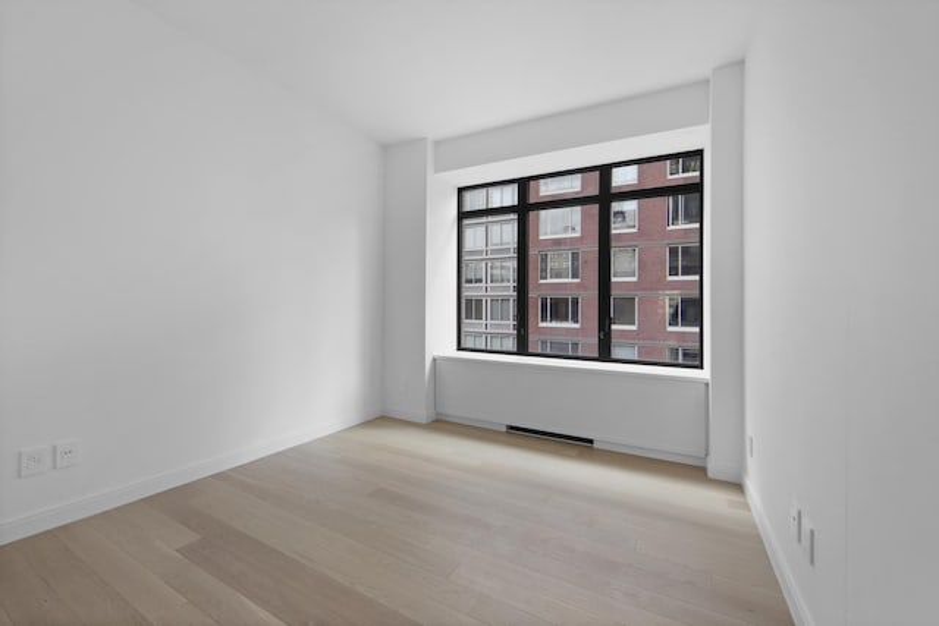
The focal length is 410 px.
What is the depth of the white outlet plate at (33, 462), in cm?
187.7
